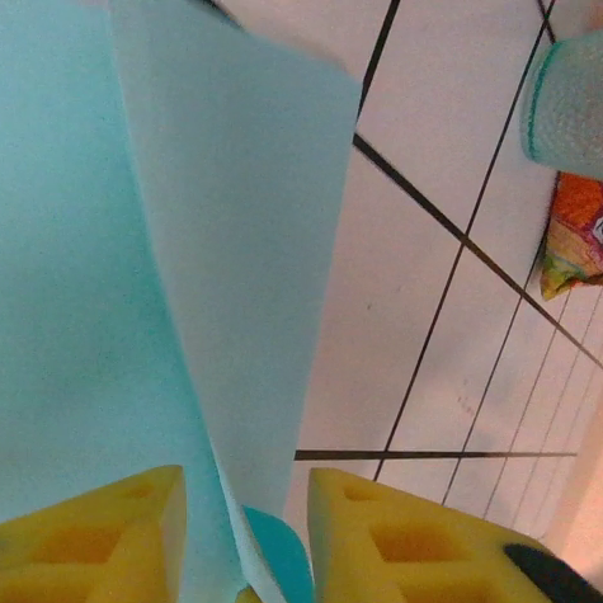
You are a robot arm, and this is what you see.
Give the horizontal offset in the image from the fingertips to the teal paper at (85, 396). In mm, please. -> 35 millimetres left
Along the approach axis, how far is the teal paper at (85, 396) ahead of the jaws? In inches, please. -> 0.8 inches
